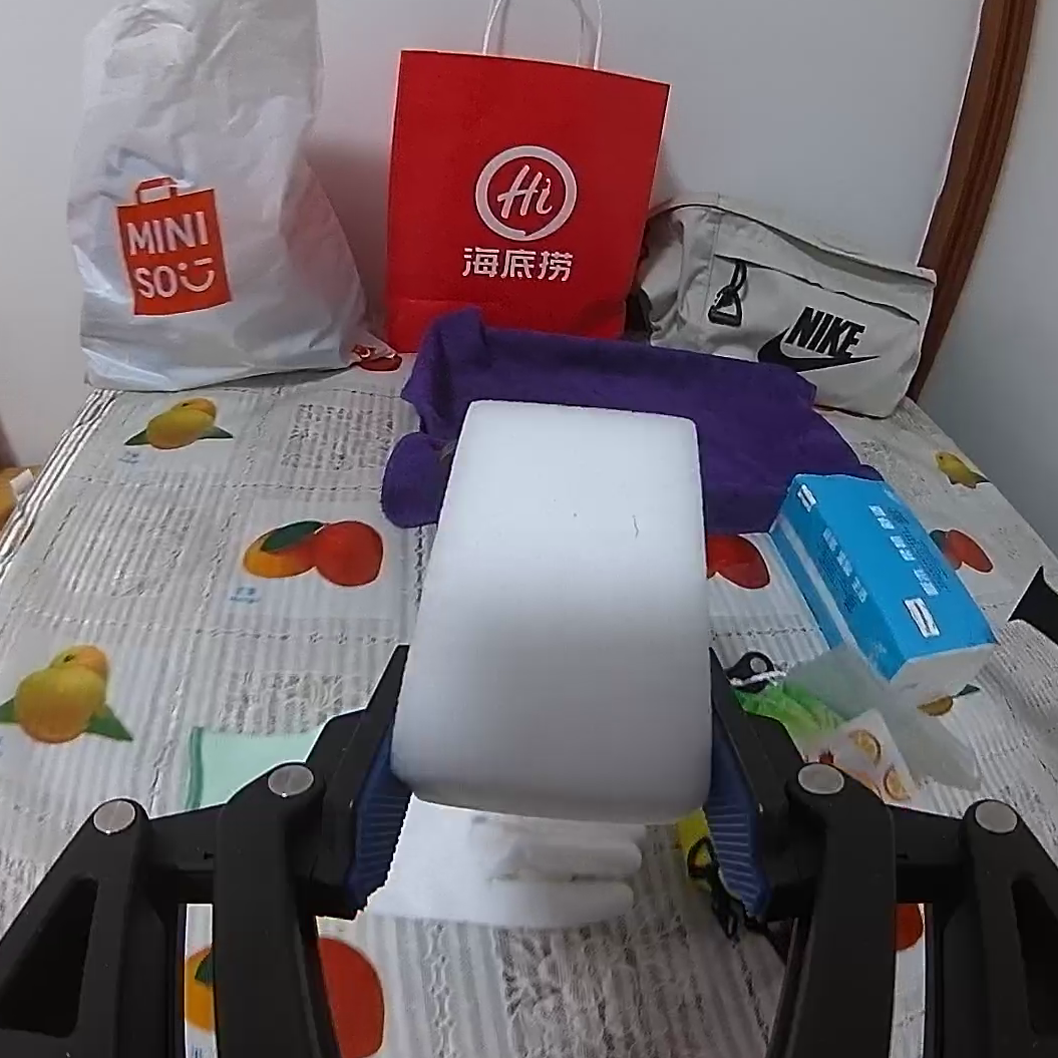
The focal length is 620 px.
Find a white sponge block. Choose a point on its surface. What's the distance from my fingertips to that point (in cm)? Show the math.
Where the fingertips would meet: at (552, 666), depth ≈ 13.1 cm
White sponge block: at (555, 679), depth ≈ 9.4 cm
Forward = object depth − fingertip depth = 9.4 − 13.1 = -3.7 cm
Right of the fingertips ≈ 0.0 cm
Down from the fingertips ≈ -0.8 cm
Distance = √(forward² + right² + down²) = √((-3.7)² + 0.0² + (-0.8)²) = 3.8 cm
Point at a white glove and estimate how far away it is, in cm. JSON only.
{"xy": [499, 869], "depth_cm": 21.9}
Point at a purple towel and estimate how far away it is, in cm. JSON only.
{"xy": [761, 430], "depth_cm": 52.6}
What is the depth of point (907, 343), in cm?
58.4
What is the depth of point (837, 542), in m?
0.340
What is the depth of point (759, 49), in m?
0.511
